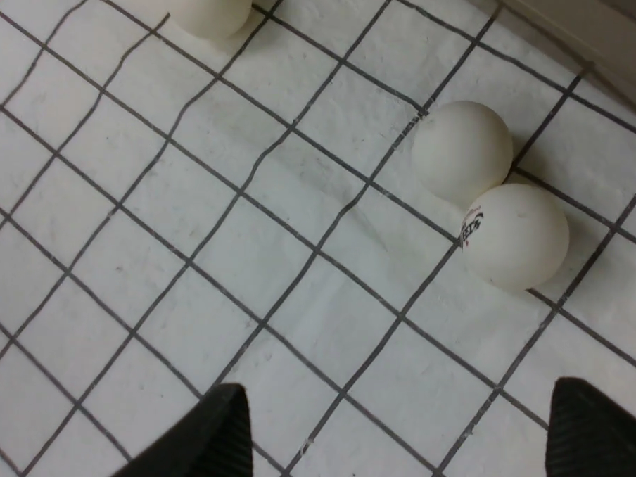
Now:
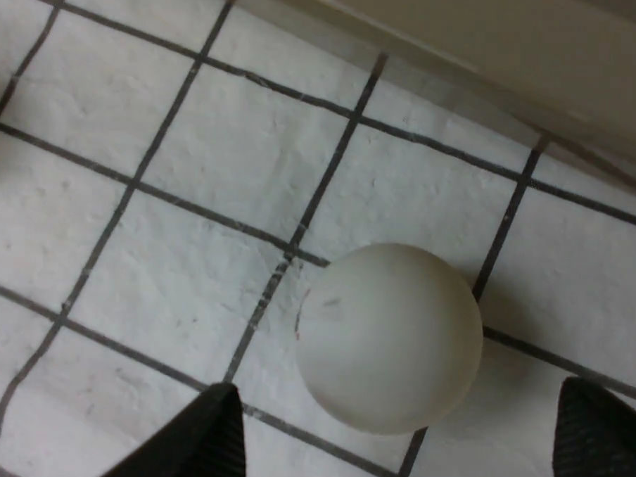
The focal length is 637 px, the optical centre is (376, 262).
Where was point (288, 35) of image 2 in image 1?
out of view
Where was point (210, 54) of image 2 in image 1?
out of view
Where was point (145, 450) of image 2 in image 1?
on the gripper
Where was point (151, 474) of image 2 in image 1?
on the gripper
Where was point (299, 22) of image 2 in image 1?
out of view
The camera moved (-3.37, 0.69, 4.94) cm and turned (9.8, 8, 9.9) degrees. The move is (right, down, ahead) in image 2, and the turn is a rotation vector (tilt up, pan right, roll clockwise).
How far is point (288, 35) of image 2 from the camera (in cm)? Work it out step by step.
Same point in image 1: out of view, so can't triangulate
Depth by eye ≈ 18.1 cm
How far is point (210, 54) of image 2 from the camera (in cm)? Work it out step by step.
Same point in image 1: out of view, so can't triangulate
Depth by eye ≈ 18.1 cm
